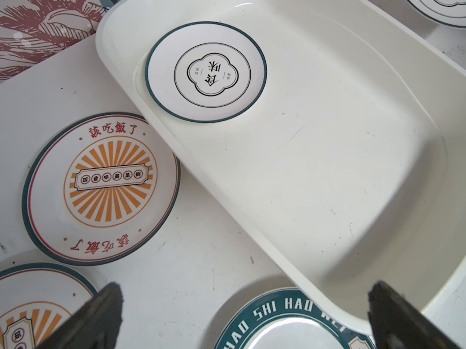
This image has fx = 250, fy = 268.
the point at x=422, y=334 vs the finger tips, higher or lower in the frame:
lower
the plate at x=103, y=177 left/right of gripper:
left
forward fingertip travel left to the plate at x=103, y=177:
21 cm
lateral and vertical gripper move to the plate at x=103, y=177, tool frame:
left by 18 cm, down by 9 cm
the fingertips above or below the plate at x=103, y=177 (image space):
below
